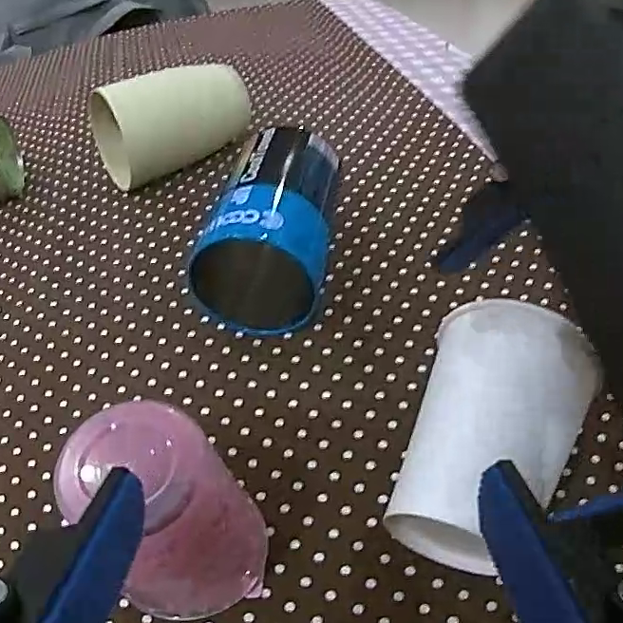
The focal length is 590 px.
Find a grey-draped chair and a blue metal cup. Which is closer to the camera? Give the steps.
Grey-draped chair: at (66, 12), depth ~ 82.5 cm
Blue metal cup: at (266, 250), depth ~ 26.1 cm
Depths: 26.1 < 82.5
Closer to the camera: blue metal cup
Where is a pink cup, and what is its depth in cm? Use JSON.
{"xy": [171, 525], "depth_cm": 16.6}
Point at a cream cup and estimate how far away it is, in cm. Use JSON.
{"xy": [171, 136], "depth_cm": 37.8}
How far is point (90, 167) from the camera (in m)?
0.435
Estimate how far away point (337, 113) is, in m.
0.463
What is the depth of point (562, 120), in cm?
7.3
